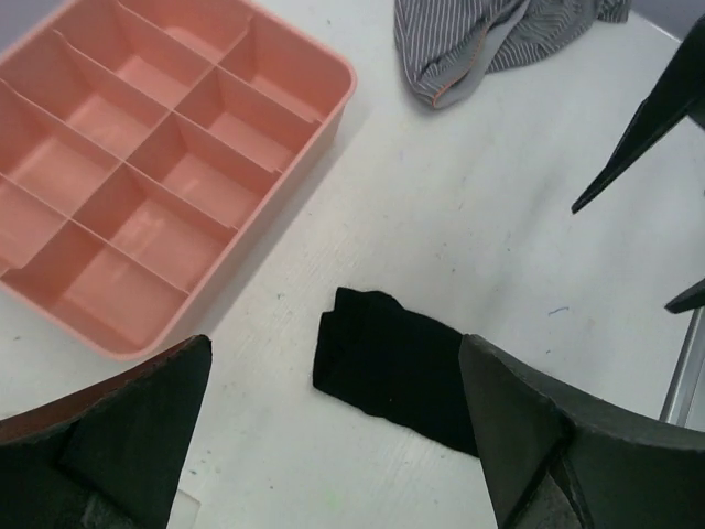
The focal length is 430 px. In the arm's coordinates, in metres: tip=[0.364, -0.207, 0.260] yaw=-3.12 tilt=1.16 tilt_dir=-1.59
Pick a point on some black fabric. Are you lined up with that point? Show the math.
Black fabric: at (386, 360)
Where the gripper would land if lowered straight down: (320, 380)
Gap right in the picture: about 0.057 m
Gap up in the picture: about 0.017 m
Picture right, in the arm's axes = (cos(yaw), sin(yaw)) = (cos(-3.12), sin(-3.12)) = (-1.000, -0.022)
Picture up, in the arm's axes = (-sin(yaw), cos(yaw)) = (0.022, -1.000)
Move = gap right * picture right + gap up * picture up = 0.057 * (-1.000, -0.022) + 0.017 * (0.022, -1.000) = (-0.057, -0.018) m
Goal = tip + move = (0.364, -0.207) + (-0.057, -0.018) = (0.307, -0.225) m
Distance to move = sqrt((-0.057)^2 + (-0.018)^2) = 0.060 m
Lined up (within 0.02 m)? 0.060 >= 0.02, so no
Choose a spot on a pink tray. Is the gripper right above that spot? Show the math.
Pink tray: at (165, 121)
Where the gripper would land if lowered straight down: (320, 380)
Gap right in the picture: about -0.139 m
Gap up in the picture: about 0.205 m
Picture right, in the arm's axes = (cos(yaw), sin(yaw)) = (cos(-3.12), sin(-3.12)) = (-1.000, -0.022)
Picture up, in the arm's axes = (-sin(yaw), cos(yaw)) = (0.022, -1.000)
Move = gap right * picture right + gap up * picture up = -0.139 * (-1.000, -0.022) + 0.205 * (0.022, -1.000) = (0.144, -0.202) m
Goal = tip + move = (0.364, -0.207) + (0.144, -0.202) = (0.508, -0.409) m
Distance to move = sqrt(0.144^2 + (-0.202)^2) = 0.248 m
Lined up (within 0.02 m)? 0.248 >= 0.02, so no
